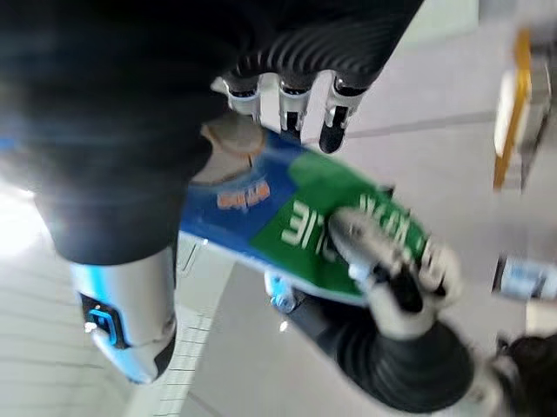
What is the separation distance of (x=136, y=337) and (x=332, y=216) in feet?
0.40

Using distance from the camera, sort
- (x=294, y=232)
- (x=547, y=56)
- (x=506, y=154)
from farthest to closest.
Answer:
(x=506, y=154) > (x=547, y=56) > (x=294, y=232)

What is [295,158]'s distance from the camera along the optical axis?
175mm

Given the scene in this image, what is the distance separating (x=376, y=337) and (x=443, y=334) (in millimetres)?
42

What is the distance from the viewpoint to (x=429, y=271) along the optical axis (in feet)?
0.57

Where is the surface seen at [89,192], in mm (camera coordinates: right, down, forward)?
(-35, -6, 56)

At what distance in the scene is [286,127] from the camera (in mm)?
201

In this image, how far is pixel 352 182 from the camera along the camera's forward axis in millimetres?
184

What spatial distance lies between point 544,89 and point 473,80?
134mm

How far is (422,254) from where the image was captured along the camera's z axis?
0.18 metres

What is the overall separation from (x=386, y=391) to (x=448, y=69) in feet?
1.80

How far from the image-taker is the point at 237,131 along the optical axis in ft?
0.54

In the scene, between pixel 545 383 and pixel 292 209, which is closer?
pixel 292 209

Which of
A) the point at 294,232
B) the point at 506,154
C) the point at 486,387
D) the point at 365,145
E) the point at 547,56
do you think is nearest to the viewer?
the point at 294,232

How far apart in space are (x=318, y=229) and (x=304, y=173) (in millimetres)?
37

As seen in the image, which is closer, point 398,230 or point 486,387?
point 398,230

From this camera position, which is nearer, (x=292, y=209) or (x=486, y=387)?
(x=292, y=209)

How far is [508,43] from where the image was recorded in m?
0.42

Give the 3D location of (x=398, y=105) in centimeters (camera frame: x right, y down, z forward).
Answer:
(28.8, -25.0, 59.8)

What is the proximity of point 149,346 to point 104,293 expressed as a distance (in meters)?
0.02

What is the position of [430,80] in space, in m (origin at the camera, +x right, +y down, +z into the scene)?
(0.313, -0.266, 0.522)

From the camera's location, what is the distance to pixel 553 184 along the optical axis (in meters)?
0.60

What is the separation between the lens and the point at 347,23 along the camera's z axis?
0.281ft
